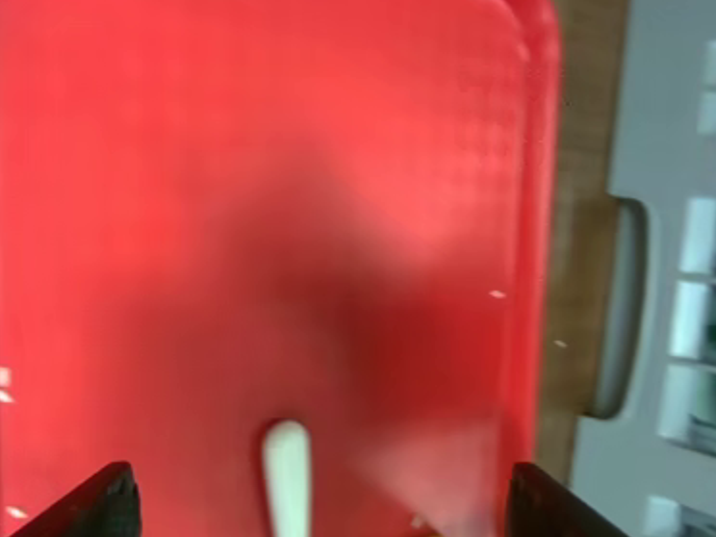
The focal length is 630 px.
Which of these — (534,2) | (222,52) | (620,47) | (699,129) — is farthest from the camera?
(620,47)

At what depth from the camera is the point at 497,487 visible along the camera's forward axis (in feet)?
1.257

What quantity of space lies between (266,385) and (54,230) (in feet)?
0.368

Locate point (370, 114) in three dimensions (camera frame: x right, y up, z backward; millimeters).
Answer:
(6, 73, -299)

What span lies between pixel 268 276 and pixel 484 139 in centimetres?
15.1

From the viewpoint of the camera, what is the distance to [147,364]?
244 millimetres

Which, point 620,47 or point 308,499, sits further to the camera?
point 620,47

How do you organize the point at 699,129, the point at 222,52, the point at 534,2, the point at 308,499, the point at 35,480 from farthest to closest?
the point at 699,129 → the point at 534,2 → the point at 308,499 → the point at 222,52 → the point at 35,480

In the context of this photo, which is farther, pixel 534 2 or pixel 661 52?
pixel 661 52

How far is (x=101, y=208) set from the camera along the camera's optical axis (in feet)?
0.748

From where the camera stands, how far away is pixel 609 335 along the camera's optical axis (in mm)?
444

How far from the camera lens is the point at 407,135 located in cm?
31.4

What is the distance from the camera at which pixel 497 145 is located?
0.355m

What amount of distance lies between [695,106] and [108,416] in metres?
0.375

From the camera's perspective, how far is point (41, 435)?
0.222 metres

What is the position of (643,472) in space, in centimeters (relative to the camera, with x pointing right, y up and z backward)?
(18.1, -13.0, -40.3)

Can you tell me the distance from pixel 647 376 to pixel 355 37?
0.280m

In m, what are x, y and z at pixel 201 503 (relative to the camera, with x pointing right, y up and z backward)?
(-0.068, -0.101, -0.264)

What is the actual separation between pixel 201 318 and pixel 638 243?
0.306m

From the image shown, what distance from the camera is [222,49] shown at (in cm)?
25.1

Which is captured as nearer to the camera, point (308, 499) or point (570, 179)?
point (308, 499)

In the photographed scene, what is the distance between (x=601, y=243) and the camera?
0.433 metres

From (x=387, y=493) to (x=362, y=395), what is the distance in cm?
5.9
